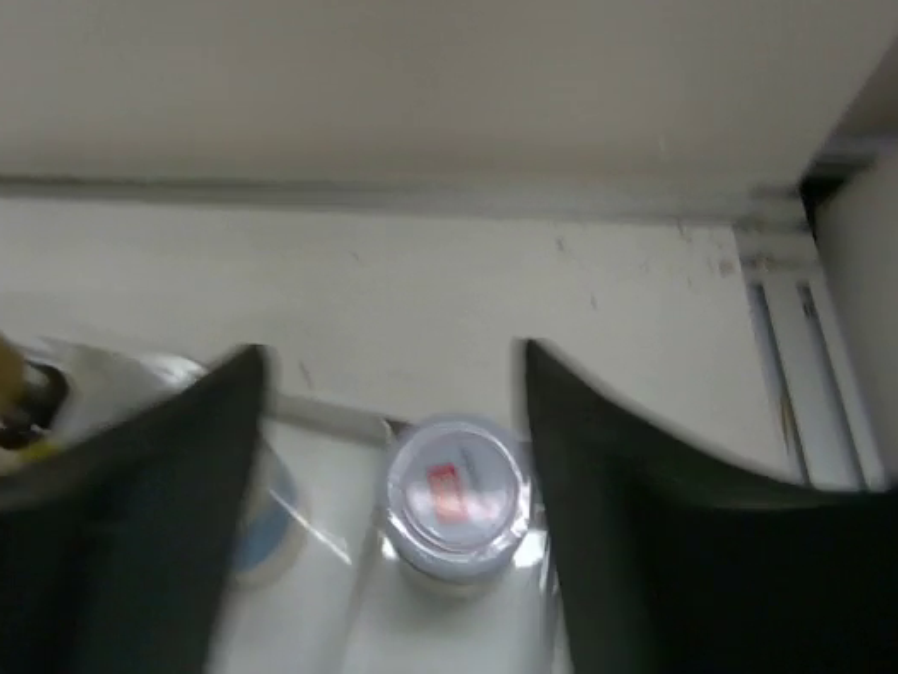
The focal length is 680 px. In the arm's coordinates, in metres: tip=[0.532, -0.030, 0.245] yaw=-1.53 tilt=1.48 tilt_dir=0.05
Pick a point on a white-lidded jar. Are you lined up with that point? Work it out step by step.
White-lidded jar: at (451, 500)
Going straight down, the gripper lands at: (415, 508)
Error right in the image ~ 0.013 m
Error up in the image ~ 0.002 m
Image right, in the arm's axes = (cos(yaw), sin(yaw)) = (cos(-1.53), sin(-1.53)) = (0.041, -0.999)
Image up, in the arm's axes = (-sin(yaw), cos(yaw)) = (0.999, 0.041)
Move = error right * image right + error up * image up = 0.013 * (0.041, -0.999) + 0.002 * (0.999, 0.041) = (0.003, -0.013) m
Target = tip + move = (0.532, -0.030) + (0.003, -0.013) = (0.535, -0.043) m
Length of the move = sqrt(0.003**2 + (-0.013)**2) = 0.013 m
Lined up (within 0.02 m)? 0.013 < 0.02, so yes
